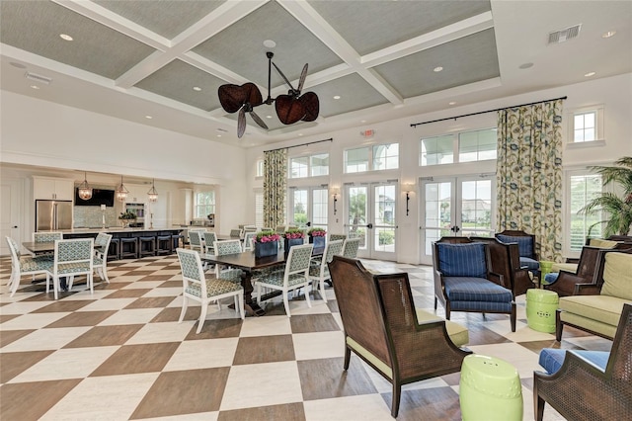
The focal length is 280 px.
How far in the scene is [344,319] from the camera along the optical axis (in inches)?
92.9

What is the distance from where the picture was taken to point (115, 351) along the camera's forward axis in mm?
2707

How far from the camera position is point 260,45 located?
4.41m

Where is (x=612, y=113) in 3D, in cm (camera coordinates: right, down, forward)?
(521, -171, 498)

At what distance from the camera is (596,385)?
1.36m

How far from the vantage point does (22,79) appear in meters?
5.29

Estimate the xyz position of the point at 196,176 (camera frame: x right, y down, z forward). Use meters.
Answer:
(-3.87, -1.10, 9.16)

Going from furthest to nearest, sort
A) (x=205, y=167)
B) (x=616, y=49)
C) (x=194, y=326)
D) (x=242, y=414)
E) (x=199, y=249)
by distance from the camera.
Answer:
(x=205, y=167), (x=199, y=249), (x=616, y=49), (x=194, y=326), (x=242, y=414)

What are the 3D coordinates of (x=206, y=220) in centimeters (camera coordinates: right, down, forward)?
(-442, 42, 1151)

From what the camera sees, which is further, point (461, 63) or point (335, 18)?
point (461, 63)

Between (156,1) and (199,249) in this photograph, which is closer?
(156,1)

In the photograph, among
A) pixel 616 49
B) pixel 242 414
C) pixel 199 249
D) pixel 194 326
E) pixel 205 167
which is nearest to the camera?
pixel 242 414

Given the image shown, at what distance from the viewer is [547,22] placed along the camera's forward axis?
3436 millimetres

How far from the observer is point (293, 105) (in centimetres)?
358

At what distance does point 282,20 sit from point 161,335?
13.6 ft

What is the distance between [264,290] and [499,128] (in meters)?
5.71

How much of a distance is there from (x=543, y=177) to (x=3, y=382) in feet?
25.4

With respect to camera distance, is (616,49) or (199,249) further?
(199,249)

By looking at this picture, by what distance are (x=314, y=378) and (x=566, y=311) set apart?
257 cm

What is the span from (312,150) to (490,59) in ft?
17.1

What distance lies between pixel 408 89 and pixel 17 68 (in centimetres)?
717

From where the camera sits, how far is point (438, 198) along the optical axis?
6.89 m

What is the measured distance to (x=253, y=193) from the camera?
10.6m
